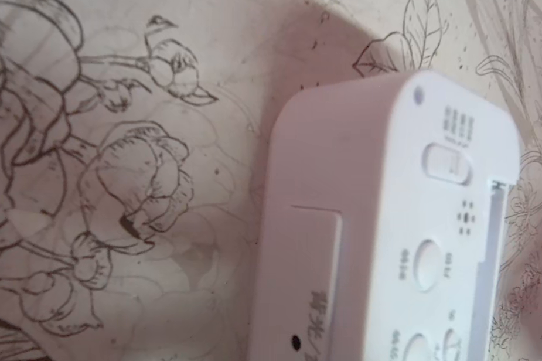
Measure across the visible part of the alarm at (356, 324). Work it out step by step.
Real size ≈ 7.7 cm
Endpoints: (251, 313), (487, 338)
Size in pixels = √((487 - 251)² + (338 - 313)²) = 237 px
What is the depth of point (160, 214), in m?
0.106
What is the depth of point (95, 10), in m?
0.092
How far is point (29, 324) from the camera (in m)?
0.090
